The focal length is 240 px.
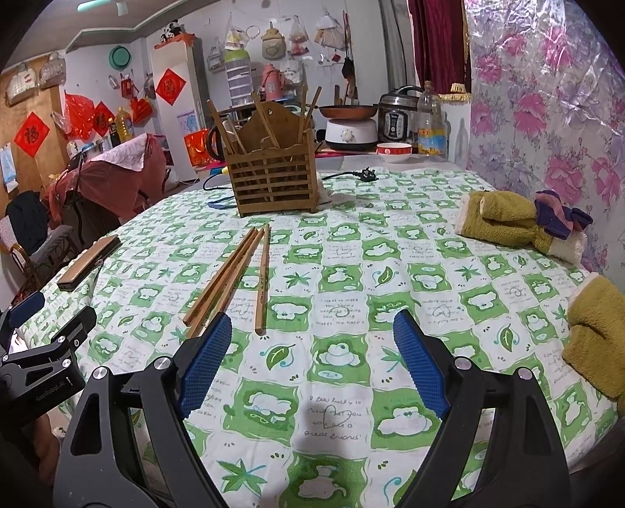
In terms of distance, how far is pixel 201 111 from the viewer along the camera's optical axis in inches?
81.34

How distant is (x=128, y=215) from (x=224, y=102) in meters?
1.609

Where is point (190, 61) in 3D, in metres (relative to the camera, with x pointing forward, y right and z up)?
(1.676, -1.272, 1.949)

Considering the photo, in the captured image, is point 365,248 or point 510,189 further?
point 510,189

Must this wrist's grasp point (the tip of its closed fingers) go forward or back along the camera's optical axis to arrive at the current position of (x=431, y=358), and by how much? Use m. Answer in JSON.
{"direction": "back", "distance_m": 0.057}

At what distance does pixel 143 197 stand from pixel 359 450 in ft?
7.287

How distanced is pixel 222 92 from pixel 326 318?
2818 mm

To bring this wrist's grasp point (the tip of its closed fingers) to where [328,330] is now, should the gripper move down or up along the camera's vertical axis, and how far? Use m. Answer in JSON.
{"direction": "down", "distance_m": 0.028}

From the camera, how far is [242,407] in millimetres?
129

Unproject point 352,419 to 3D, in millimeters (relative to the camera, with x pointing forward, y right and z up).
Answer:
(119, 24, -103)

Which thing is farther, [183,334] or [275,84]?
[275,84]

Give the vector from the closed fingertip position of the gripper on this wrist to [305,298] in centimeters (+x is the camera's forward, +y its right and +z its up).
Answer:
(9.4, -0.8, -0.9)

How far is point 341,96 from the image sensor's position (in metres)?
2.087

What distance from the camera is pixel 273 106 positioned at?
370mm

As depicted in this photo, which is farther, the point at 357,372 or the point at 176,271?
the point at 176,271

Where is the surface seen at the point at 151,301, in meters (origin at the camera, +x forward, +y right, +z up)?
(0.234, -0.191, -0.061)

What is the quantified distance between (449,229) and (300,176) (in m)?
0.248

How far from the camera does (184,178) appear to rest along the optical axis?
2.539m

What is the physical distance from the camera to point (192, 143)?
73.49 inches

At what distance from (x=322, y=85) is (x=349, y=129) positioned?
1.689m

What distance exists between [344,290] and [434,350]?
14.9 cm

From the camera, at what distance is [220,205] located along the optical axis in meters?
0.479

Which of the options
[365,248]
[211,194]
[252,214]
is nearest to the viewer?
[365,248]

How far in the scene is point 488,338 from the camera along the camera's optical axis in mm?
146

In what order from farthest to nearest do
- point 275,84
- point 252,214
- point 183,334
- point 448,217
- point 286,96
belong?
point 286,96 > point 275,84 > point 252,214 > point 448,217 > point 183,334

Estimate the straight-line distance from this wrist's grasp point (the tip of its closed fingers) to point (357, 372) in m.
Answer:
0.059

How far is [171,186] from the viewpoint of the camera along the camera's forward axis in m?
2.476
